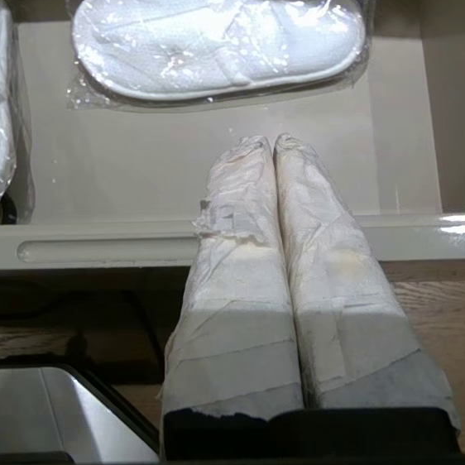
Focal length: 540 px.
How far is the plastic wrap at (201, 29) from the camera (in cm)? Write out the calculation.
Real size ≈ 28.8 cm
Opposite edges: (72, 36), (371, 21)
Size in the image = √((371 − 72)² + (36 − 21)²) = 299 px
Distance = focal length × real size / size in the image = 540 × 28.8 / 299 = 52.0 cm
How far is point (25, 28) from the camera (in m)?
0.558
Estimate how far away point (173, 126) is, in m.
0.526
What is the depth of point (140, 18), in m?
0.509
